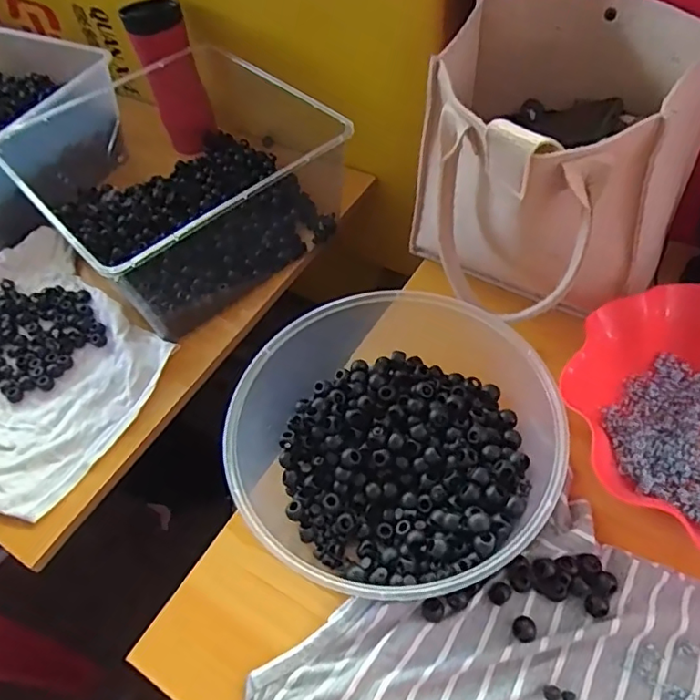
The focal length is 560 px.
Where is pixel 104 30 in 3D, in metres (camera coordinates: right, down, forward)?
(-0.374, -0.488, 0.865)

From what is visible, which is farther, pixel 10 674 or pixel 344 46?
pixel 344 46

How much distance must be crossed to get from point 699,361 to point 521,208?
0.727ft

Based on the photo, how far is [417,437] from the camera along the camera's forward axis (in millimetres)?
430

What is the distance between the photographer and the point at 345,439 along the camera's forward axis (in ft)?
1.48

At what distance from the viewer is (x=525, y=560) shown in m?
0.40

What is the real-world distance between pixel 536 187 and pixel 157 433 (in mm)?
425

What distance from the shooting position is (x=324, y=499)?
44.1 cm

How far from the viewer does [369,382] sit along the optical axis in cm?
46.5

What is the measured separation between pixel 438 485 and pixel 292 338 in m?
0.16

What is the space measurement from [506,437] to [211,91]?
62.8 cm

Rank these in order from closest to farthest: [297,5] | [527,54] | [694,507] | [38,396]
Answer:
1. [694,507]
2. [527,54]
3. [38,396]
4. [297,5]

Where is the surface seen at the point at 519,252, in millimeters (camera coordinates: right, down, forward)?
(140, -80, 460)

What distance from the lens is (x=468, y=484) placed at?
40.2 cm

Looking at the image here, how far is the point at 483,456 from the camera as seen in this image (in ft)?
1.35

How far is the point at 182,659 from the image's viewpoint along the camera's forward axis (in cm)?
42.0

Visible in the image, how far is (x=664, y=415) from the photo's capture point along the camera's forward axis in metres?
0.47

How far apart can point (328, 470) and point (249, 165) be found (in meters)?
0.48

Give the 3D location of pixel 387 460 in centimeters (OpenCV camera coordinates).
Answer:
(3.0, 8.5, 43.3)

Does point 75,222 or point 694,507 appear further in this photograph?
point 75,222

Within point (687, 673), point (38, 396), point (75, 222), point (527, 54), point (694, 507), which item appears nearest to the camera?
point (687, 673)

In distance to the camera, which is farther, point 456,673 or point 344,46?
point 344,46

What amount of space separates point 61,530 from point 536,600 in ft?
1.35
